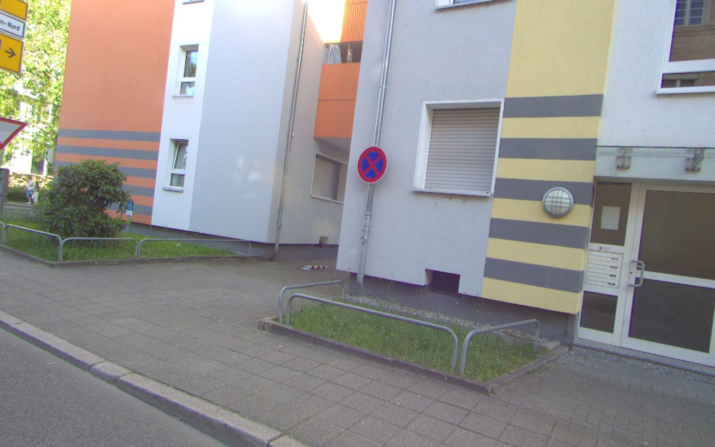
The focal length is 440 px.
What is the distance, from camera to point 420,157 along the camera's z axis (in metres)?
6.92

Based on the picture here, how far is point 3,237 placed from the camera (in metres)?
9.78

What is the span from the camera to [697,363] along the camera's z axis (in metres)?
5.19

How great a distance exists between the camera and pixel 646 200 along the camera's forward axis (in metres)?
5.60

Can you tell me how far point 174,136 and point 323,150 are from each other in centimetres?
456

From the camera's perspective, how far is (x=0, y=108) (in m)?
27.9

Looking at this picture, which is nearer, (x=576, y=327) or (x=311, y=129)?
(x=576, y=327)

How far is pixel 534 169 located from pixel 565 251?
3.79 feet

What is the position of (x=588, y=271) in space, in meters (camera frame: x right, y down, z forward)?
(3.19, 0.63, 5.91)

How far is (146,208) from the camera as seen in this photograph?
14.2 metres

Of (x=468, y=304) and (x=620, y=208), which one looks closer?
(x=620, y=208)

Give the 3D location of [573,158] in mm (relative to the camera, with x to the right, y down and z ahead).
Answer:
(2856, -819, 5697)

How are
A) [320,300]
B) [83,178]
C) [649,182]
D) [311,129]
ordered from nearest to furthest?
[649,182], [320,300], [83,178], [311,129]

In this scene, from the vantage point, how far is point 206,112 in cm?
1318

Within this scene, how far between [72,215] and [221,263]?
320 cm

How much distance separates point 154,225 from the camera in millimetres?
14002

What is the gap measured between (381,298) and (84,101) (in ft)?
46.6

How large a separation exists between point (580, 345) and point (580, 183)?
2036 mm

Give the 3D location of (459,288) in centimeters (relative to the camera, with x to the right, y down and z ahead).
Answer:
(161, 97, 677)

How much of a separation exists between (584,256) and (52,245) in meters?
9.85

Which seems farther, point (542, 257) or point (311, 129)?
point (311, 129)

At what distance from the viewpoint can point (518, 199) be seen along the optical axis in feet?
19.8

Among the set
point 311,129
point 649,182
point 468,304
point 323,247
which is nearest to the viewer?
point 649,182
